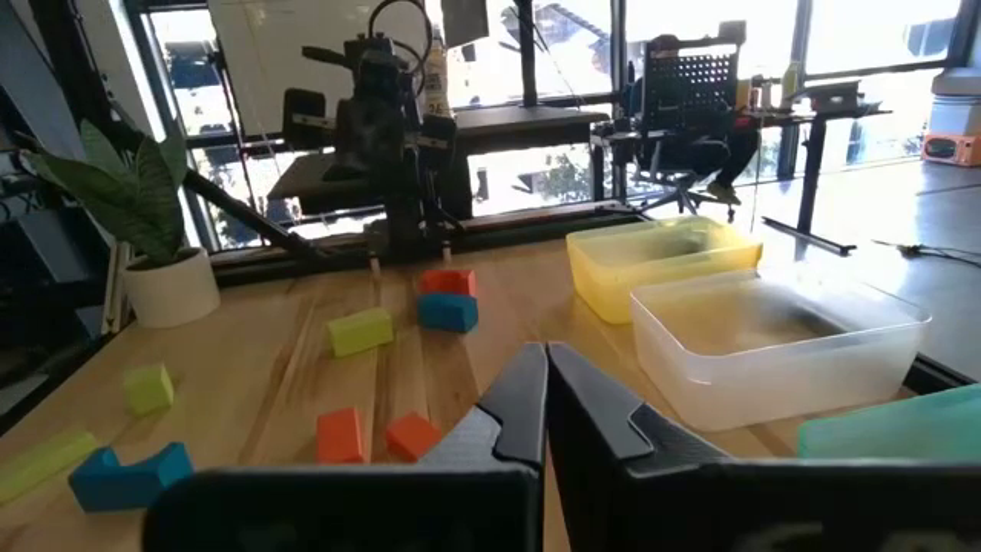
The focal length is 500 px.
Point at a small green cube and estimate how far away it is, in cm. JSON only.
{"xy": [147, 384], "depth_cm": 43.4}
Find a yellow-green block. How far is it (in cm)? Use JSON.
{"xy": [359, 331], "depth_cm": 50.3}
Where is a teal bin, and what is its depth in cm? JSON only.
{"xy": [921, 428], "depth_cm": 27.1}
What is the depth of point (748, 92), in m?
2.59
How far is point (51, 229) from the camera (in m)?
2.14
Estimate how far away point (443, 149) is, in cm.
58.5
